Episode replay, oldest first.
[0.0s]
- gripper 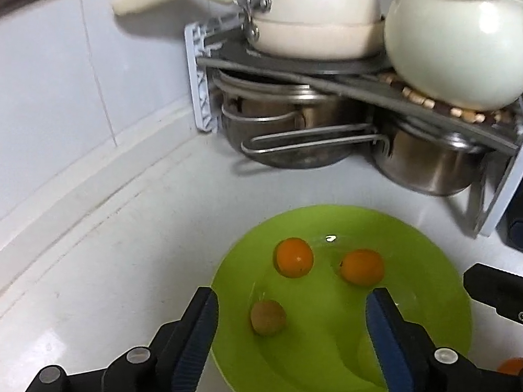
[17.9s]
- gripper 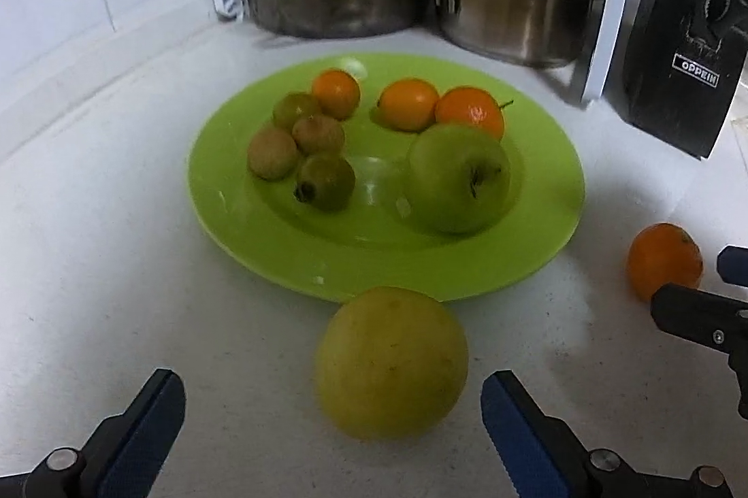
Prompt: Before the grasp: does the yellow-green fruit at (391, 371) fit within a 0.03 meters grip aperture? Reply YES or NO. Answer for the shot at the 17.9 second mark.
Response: NO

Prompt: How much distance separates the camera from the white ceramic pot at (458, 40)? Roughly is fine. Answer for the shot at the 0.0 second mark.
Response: about 0.21 meters

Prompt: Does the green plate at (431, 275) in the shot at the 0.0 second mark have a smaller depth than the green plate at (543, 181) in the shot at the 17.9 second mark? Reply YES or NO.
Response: NO

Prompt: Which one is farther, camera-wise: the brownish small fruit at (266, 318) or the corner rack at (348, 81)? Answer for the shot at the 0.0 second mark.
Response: the corner rack

